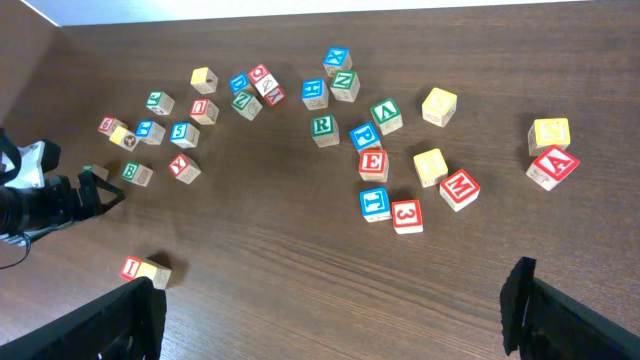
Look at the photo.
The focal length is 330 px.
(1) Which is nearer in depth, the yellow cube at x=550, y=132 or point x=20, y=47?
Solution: the yellow cube at x=550, y=132
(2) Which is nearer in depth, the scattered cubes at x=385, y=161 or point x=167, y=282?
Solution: the scattered cubes at x=385, y=161
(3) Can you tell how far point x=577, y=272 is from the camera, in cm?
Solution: 31.4 cm
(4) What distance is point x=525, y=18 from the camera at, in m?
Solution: 0.430 m
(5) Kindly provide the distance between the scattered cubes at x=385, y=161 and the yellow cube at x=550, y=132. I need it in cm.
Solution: 17.4 cm
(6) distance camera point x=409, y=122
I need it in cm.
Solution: 43.1 cm
